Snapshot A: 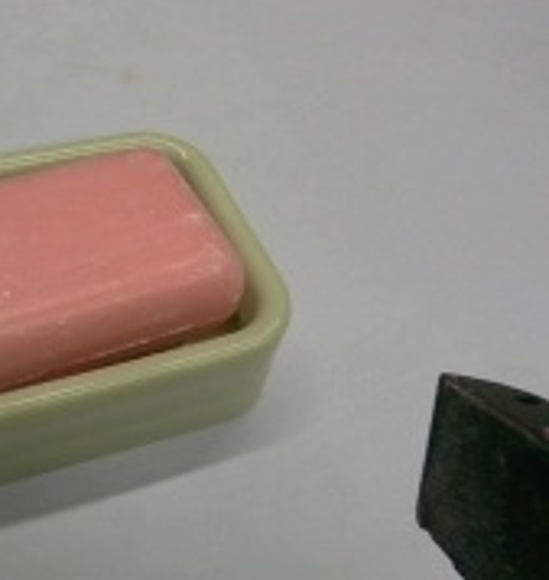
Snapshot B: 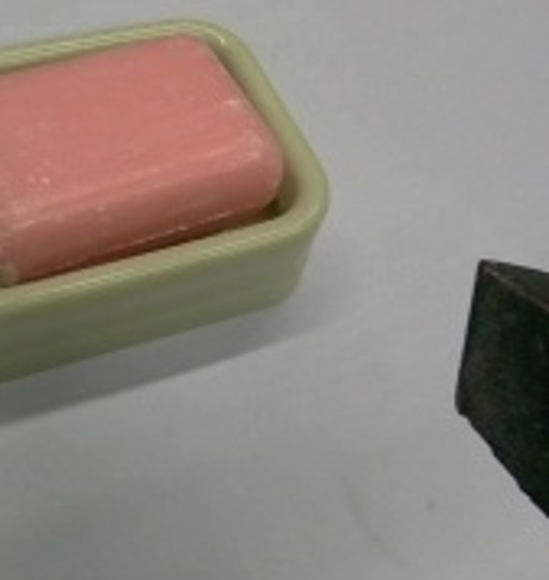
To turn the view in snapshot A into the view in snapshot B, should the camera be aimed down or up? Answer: Down
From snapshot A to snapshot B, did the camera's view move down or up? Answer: Down
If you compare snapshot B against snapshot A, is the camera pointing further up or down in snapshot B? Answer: Down
